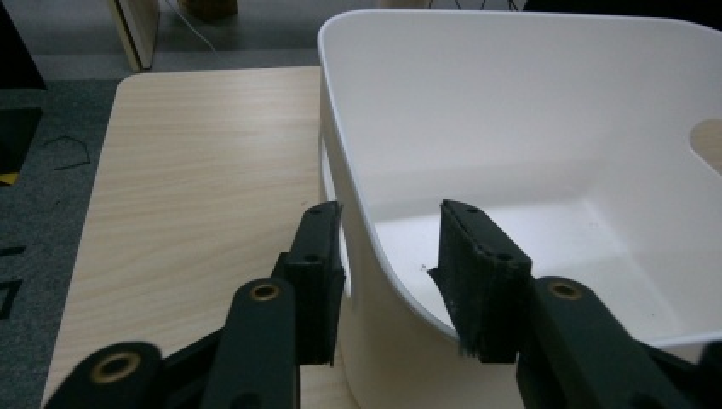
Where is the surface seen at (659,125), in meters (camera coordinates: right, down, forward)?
(0.213, -0.057, 0.262)

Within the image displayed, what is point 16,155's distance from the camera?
1101 millimetres

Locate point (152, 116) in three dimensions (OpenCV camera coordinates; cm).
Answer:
(-19.7, -8.3, 34.6)

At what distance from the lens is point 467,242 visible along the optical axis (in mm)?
81

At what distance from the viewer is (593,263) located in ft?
0.89

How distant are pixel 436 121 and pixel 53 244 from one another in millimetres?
1121

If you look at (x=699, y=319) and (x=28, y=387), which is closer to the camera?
(x=699, y=319)

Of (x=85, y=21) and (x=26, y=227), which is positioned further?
(x=85, y=21)

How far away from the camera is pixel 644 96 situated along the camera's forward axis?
26.0 centimetres

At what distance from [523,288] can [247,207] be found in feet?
0.82

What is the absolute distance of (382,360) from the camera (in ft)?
0.39

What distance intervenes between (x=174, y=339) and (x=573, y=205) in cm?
31.0

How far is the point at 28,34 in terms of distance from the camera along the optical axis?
1.57 metres

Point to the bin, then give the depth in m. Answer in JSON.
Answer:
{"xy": [528, 128], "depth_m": 0.271}

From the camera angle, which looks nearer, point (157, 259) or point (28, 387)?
point (157, 259)

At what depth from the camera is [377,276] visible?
0.308 ft

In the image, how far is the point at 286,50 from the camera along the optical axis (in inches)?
66.88

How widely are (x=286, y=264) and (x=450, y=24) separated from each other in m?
0.19
